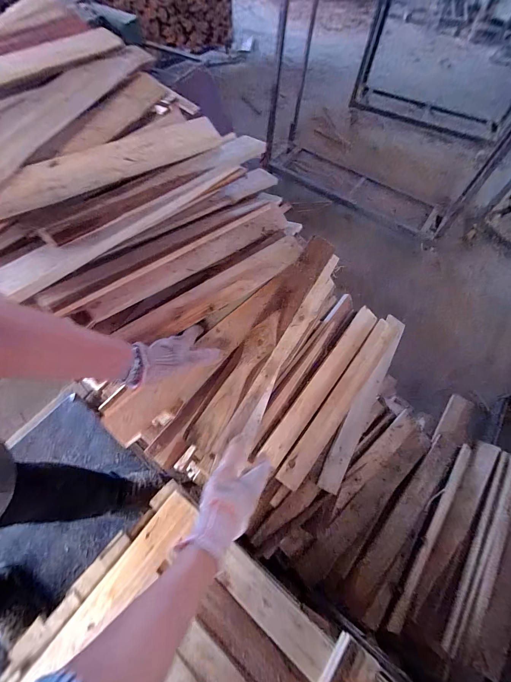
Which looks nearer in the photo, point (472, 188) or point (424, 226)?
point (472, 188)

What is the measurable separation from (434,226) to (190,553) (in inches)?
105.37

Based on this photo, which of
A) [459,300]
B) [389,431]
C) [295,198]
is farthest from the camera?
[295,198]

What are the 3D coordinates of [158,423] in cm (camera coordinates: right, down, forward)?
(-22.3, 19.0, 66.7)

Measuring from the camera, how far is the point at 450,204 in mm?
2264

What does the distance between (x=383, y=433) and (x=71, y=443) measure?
1005 millimetres

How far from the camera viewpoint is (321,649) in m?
0.54

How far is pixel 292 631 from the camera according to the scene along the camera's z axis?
21.25 inches

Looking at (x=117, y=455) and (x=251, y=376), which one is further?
(x=117, y=455)

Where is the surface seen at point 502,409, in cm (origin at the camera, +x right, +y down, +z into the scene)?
(151.7, 41.9, 178.4)

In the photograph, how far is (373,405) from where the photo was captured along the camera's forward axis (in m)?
0.82

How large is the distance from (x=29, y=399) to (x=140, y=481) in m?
1.54

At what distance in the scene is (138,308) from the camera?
1.829 ft

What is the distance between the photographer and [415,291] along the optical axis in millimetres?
2281

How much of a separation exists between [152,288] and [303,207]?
7.649 feet

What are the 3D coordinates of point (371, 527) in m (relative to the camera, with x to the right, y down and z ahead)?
(0.303, 0.488, 0.760)

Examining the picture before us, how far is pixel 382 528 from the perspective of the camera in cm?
75.9

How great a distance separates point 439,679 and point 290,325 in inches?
82.88

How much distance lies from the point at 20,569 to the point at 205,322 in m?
0.95

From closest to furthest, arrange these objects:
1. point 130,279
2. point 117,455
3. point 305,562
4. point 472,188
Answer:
point 130,279
point 305,562
point 117,455
point 472,188

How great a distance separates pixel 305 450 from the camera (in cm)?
70.7

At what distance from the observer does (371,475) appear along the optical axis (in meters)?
0.80

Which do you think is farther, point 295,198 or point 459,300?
point 295,198
